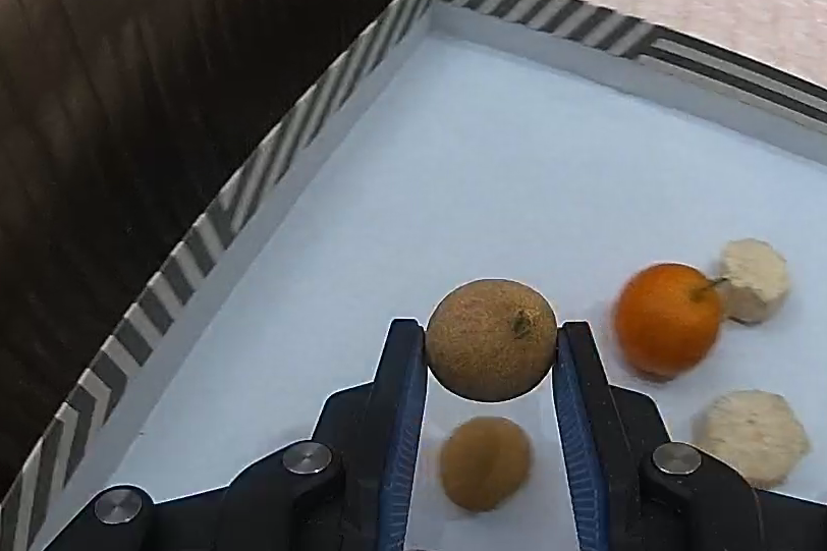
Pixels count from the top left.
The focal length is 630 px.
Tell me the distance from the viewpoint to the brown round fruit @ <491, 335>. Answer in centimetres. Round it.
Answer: approximately 11 cm
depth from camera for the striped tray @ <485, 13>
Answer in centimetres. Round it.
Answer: approximately 26 cm
